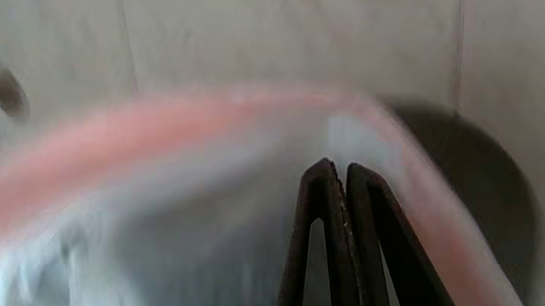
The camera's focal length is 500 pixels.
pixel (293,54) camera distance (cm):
38
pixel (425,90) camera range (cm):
33
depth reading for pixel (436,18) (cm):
31
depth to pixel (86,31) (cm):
50
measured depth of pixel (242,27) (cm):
39
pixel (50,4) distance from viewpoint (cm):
52
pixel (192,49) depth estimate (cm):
43
